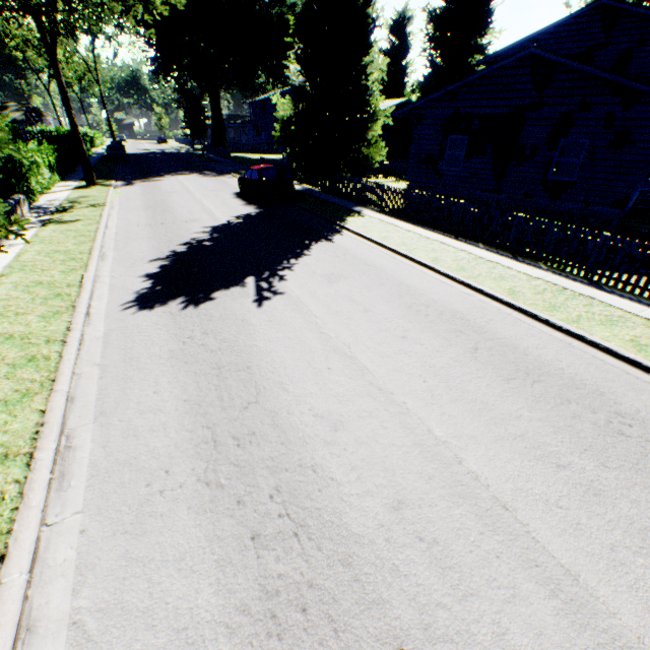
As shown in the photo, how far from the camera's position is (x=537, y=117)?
1412cm

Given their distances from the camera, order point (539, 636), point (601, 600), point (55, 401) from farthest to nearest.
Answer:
point (55, 401) > point (601, 600) > point (539, 636)

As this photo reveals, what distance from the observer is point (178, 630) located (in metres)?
2.59

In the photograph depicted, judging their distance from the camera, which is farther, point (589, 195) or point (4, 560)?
point (589, 195)

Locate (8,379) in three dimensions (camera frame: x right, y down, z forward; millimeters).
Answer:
(-4784, 822, 4914)

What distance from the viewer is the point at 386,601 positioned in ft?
9.11

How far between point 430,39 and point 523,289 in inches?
1611

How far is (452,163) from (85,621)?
85.3 ft

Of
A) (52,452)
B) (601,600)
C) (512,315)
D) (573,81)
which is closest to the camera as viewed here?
(601,600)

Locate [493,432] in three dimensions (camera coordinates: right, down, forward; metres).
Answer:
(2.28, 1.45, 4.41)

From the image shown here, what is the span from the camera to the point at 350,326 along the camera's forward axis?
672 cm

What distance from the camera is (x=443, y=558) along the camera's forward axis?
308 cm

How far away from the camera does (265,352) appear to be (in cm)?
584

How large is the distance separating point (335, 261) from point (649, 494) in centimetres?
823

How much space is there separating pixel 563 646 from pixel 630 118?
1722 centimetres

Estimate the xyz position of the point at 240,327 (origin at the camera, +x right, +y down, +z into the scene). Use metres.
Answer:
(-1.72, 0.05, 6.57)

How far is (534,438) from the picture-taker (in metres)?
4.34

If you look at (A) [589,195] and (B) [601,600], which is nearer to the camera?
(B) [601,600]

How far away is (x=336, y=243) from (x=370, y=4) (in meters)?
13.3

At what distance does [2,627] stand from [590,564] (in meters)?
5.02

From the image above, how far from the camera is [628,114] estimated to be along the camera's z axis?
12.3 m

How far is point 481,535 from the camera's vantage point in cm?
326

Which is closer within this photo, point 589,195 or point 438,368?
point 438,368
